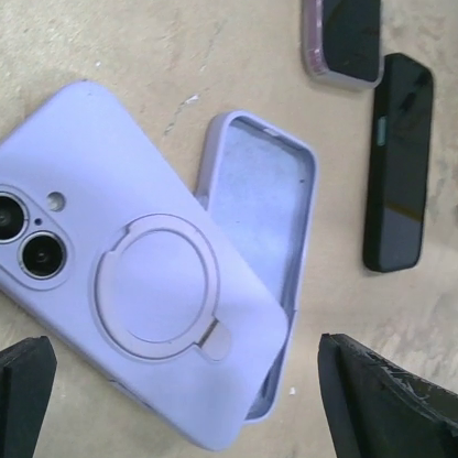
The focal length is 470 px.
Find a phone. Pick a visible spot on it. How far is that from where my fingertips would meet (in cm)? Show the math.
Where the fingertips would meet: pixel (187, 345), depth: about 14.8 cm
Phone: pixel (404, 95), depth: about 32.9 cm
Forward = object depth - fingertip depth = 32.9 - 14.8 = 18.1 cm
Right of the fingertips: about 14.2 cm
Down from the fingertips: about -14.4 cm
Distance = sqrt(forward^2 + right^2 + down^2) = sqrt(18.1^2 + 14.2^2 + (-14.4)^2) = 27.1 cm
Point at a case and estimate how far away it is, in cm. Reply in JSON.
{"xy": [258, 175], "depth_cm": 24.2}
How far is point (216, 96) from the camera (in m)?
0.22
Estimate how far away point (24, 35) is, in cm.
15.8
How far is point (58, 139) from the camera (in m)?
0.16
